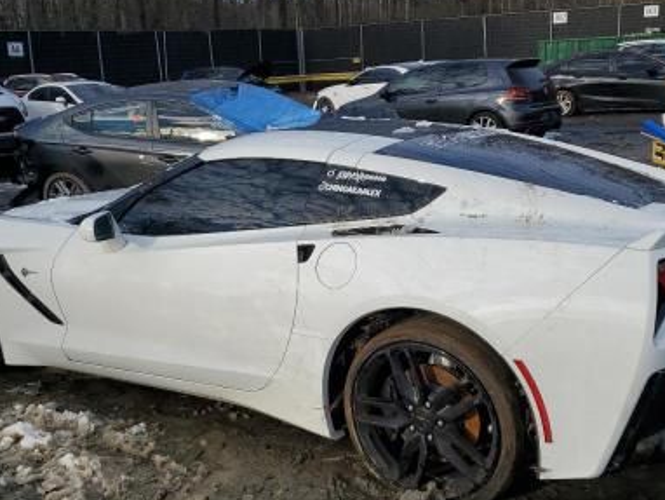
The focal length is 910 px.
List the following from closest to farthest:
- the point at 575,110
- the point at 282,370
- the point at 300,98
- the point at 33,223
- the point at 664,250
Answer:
the point at 664,250 < the point at 282,370 < the point at 33,223 < the point at 575,110 < the point at 300,98

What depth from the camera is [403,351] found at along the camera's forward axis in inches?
135

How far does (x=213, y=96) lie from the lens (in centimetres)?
878

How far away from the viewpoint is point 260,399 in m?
3.86

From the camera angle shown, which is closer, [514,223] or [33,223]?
[514,223]

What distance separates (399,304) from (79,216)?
2174 millimetres

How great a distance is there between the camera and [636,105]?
19.9 meters

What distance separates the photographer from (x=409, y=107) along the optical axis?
15.6m

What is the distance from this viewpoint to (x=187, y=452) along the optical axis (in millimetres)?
4039

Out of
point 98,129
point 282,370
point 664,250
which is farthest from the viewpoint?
point 98,129

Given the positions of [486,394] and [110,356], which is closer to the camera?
[486,394]

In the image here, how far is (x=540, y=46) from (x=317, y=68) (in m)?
10.1

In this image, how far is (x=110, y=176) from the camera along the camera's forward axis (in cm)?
892

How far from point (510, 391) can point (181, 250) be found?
162 centimetres

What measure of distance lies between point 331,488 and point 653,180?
6.32 ft

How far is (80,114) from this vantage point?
9.36 metres

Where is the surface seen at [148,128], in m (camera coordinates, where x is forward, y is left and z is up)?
(8.80, 1.74, 1.15)

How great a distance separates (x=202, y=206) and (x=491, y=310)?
154cm

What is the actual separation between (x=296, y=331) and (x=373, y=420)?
470 mm

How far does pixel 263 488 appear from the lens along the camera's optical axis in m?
3.69

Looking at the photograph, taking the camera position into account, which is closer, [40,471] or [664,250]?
[664,250]

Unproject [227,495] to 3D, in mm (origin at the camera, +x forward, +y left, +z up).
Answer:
(3647, 427, -994)

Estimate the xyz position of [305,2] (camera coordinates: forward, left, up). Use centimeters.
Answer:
(5218, 150, 1380)
